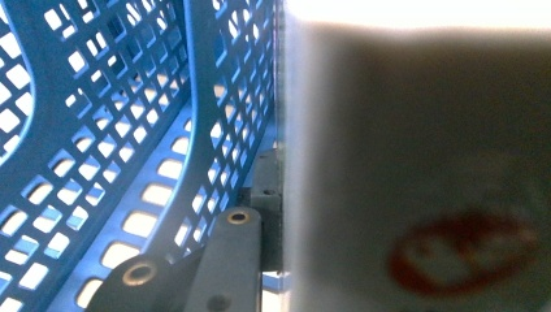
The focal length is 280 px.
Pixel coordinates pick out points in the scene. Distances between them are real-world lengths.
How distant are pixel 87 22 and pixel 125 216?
12.7 centimetres

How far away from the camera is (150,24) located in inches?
7.79

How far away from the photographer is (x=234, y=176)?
19.1cm

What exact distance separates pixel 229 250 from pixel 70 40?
145mm

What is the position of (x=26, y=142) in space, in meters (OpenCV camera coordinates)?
(-0.118, -0.007, 0.133)

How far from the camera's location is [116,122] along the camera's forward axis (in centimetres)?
18.8

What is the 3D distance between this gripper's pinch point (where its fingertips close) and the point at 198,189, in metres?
0.05

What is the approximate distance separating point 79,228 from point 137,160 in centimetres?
6.2

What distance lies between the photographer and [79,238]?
181 millimetres

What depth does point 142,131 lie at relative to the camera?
0.24 meters

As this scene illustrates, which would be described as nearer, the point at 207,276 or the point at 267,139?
the point at 207,276

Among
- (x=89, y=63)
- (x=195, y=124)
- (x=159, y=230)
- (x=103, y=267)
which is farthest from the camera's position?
(x=103, y=267)

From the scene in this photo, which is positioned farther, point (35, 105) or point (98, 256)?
point (98, 256)

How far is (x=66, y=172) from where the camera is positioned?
161 mm

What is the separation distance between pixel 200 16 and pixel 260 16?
7.3 cm

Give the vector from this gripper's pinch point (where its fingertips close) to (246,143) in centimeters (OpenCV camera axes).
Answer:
(-2.9, -1.7, 8.7)

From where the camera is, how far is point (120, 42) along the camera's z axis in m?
0.17

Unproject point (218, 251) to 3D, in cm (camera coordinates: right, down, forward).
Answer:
(-1.3, 2.1, 6.4)

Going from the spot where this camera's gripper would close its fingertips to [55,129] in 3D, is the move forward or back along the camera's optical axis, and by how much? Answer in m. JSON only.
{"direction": "forward", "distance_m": 0.034}

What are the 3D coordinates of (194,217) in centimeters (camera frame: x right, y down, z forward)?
(-3.7, 2.8, 13.1)

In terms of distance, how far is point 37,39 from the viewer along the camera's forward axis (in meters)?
0.13

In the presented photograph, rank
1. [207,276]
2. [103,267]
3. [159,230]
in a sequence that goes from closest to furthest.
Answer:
1. [207,276]
2. [159,230]
3. [103,267]

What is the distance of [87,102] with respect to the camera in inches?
6.50

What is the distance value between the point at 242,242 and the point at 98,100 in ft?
0.50

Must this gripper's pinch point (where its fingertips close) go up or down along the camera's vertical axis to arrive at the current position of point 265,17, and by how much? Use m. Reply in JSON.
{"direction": "up", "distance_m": 0.096}

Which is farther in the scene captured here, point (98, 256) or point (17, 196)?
point (98, 256)

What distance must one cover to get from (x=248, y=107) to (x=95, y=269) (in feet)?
0.48
